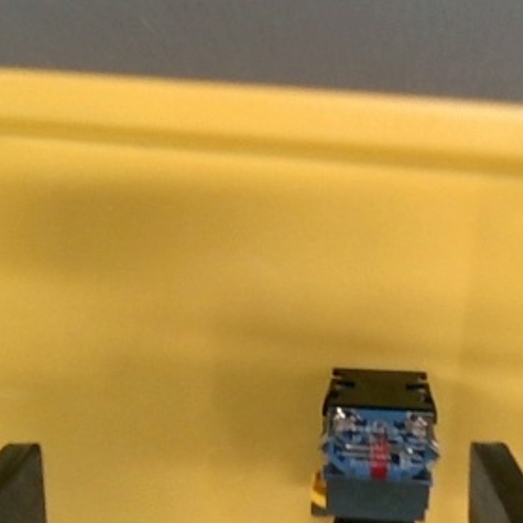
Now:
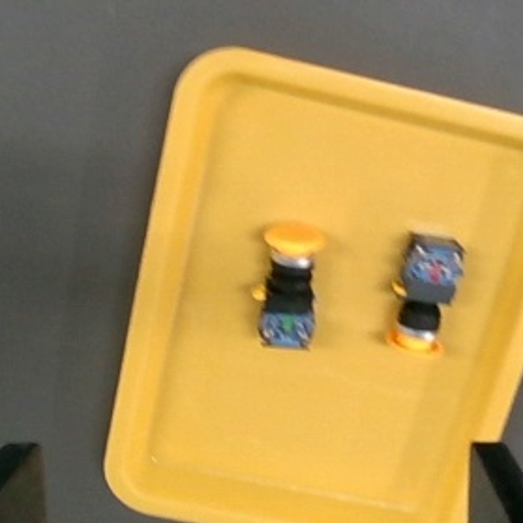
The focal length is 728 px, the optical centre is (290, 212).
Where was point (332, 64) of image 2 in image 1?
[117, 66]
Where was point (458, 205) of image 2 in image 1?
[420, 305]
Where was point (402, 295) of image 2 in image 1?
[325, 509]
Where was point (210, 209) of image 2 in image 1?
out of view
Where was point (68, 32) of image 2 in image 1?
out of view
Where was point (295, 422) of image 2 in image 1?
out of view
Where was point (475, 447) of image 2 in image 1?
on the gripper
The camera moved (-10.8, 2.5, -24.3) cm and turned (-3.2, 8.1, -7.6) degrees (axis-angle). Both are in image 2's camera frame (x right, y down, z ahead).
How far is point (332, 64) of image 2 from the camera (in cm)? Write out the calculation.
Same point in image 1: (117, 66)
Lens distortion: small
With the camera's turn undone = (117, 66) rotated by (3.2, -8.1, 7.6) degrees = (26, -14)
Disparity in x = 26 - 332 = -306 px
Pixels from centre = 26 - 290 = -264 px
Depth = (focal length * move right - pixels from centre * move ahead) / disparity = (728 * (-10.8) - (-264) * (-24.3)) / (-306) = (-7862.4 - 6415.2) / (-306) = -14277.6 / (-306) = 46.7 cm
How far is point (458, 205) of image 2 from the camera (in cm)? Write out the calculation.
Same point in image 1: (420, 305)
Lens distortion: small
With the camera's turn undone = (420, 305) rotated by (3.2, -8.1, 7.6) degrees = (305, 272)
Disparity in x = 305 - 458 = -153 px
Pixels from centre = 305 - 290 = 15 px
Depth = (focal length * move right - pixels from centre * move ahead) / disparity = (728 * (-10.8) - 15 * (-24.3)) / (-153) = (-7862.4 - (-364.5)) / (-153) = -7497.9 / (-153) = 49.0 cm
